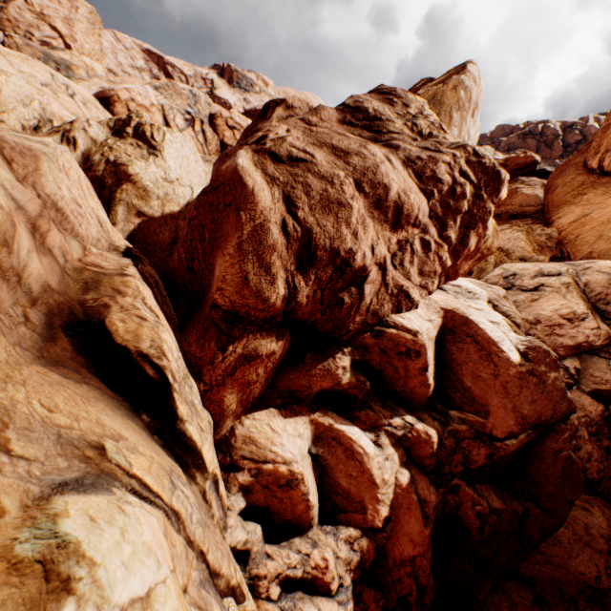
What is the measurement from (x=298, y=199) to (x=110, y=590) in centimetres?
1074

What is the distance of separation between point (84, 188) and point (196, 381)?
31.9 feet

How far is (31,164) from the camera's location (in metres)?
10.4

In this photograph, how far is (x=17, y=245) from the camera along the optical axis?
7.27 m

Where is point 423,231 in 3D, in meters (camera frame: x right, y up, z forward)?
(5.39, 3.38, 13.96)

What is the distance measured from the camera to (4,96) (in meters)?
16.0

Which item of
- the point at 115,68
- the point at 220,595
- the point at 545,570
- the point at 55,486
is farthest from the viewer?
the point at 115,68

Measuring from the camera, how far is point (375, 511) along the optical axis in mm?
10203

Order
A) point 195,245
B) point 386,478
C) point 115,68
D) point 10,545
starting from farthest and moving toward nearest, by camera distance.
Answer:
point 115,68 > point 195,245 > point 386,478 > point 10,545

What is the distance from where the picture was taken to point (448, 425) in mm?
11703

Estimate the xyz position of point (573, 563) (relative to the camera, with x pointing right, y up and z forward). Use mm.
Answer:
(12190, -11755, 13906)

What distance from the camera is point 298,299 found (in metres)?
10.7

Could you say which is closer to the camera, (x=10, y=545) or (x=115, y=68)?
(x=10, y=545)

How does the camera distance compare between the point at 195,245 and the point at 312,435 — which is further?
the point at 195,245

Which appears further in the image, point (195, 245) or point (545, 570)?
point (545, 570)

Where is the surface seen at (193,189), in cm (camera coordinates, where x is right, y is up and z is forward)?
(-783, 810, 2133)

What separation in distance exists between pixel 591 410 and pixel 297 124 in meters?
23.6

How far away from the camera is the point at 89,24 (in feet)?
227

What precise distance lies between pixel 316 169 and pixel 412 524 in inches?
513

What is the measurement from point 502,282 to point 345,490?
18.0 metres

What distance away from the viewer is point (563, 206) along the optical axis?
1042 inches

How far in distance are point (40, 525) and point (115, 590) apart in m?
1.19

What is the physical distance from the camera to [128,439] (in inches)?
236
